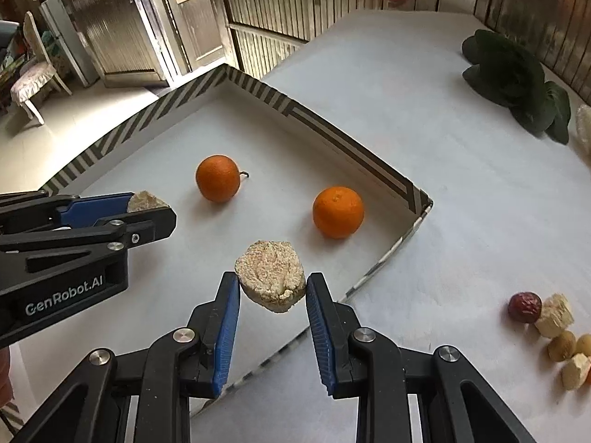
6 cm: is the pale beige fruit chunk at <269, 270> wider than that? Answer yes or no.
No
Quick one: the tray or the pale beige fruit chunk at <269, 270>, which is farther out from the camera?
The tray is further.
